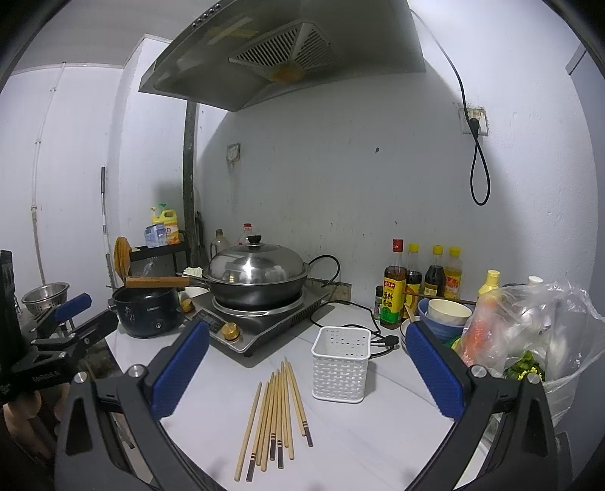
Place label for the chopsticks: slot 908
Find the depth of the spot at 220,128. A rough figure will do. About 1056 millimeters
What is the depth value of the spot at 295,220? A rough figure will do. About 900 millimeters
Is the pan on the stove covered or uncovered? The pan is covered with a domed metal lid.
Is the spot at 242,219 more in the foreground than the basket at pixel 340,365? (yes/no) No
Say the depth of the spot at 261,409. A rough figure will do. About 348 millimeters
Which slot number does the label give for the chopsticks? Slot 908
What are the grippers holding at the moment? The grippers in the foreground are not holding anything.
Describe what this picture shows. A robot's blue-padded grippers are over a white kitchen counter with loose chopsticks, a white plastic basket, a lidded pan on a cooker, sauce bottles and a plastic bag under a range hood.
